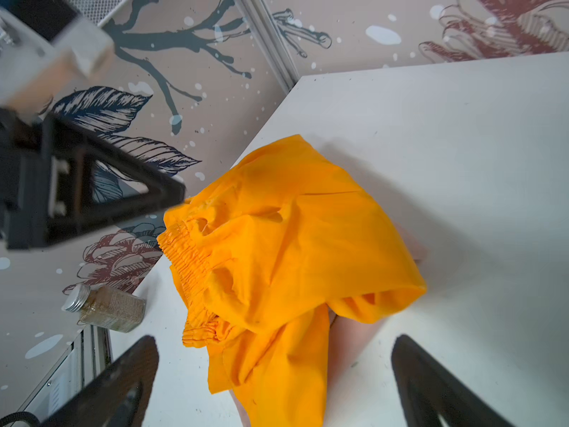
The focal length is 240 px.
Q: Could you estimate how far the spot at pixel <292, 259> is from the camera? Use a full sentence.
A: The range from the camera to the spot at pixel <292, 259> is 23.7 centimetres.
Q: I need to know: is the spot at pixel <395, 365> over 20 centimetres from the camera?
A: No.
Q: How far does the spot at pixel <533, 254> lie from the point of view of this shot? Use a full sentence.
A: In this image, the depth of the spot at pixel <533, 254> is roughly 21.7 centimetres.
